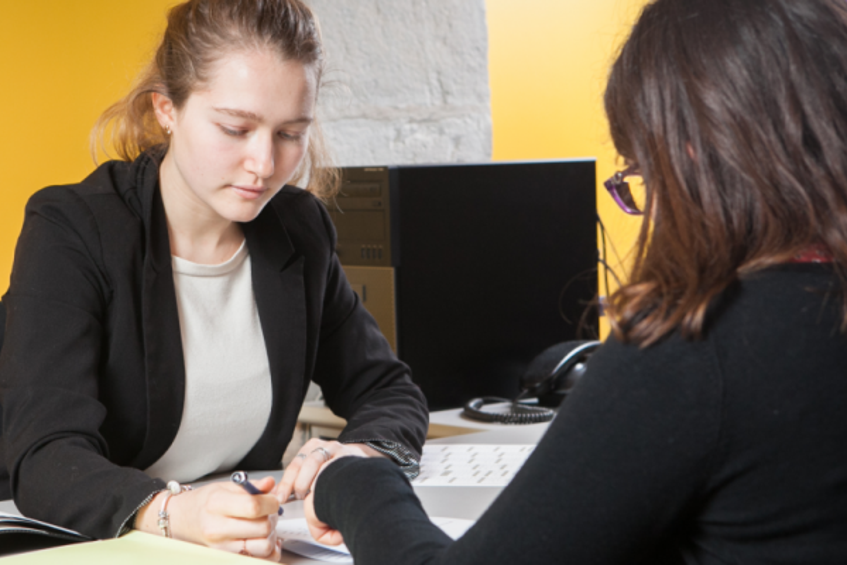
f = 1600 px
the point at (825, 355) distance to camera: 1.4 m.
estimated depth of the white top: 2.1 m.
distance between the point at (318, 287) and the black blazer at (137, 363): 0.3 m.
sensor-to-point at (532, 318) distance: 2.7 m.
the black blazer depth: 2.0 m.
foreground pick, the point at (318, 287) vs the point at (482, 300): The point at (318, 287).
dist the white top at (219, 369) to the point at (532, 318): 0.8 m.
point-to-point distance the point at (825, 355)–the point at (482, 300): 1.3 m.
